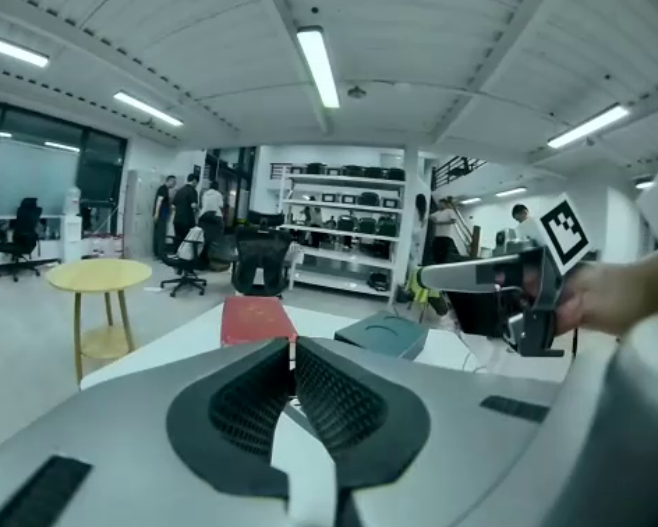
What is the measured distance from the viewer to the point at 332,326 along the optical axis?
674mm

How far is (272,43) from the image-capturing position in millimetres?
1366

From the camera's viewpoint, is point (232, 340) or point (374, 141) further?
point (374, 141)

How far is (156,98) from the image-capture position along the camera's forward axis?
1979mm

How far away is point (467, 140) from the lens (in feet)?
10.40

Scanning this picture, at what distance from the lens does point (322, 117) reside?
2.70 metres

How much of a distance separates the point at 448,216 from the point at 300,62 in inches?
173.83

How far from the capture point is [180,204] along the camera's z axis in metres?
2.95

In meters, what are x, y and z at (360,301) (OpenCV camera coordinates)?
(0.479, 0.583, 3.256)

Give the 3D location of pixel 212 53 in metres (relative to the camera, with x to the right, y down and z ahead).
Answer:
(-1.166, -2.251, 1.373)

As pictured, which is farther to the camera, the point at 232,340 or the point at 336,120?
the point at 336,120

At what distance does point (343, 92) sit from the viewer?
7.388 ft

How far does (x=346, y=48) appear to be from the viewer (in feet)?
4.79

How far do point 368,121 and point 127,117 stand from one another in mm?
4644

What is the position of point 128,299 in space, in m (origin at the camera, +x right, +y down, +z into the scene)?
(-2.245, 0.498, 1.780)

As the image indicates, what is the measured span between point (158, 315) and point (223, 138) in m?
3.77

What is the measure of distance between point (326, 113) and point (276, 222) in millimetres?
2312

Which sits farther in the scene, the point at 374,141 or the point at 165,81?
the point at 374,141

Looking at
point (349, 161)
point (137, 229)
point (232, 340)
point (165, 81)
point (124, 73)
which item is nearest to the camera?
point (232, 340)

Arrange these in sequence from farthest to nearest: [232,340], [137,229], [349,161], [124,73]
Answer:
[349,161] → [137,229] → [124,73] → [232,340]

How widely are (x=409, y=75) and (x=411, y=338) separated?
105.78 inches

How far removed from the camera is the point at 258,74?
6.056 ft

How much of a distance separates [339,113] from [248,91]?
56.03 inches
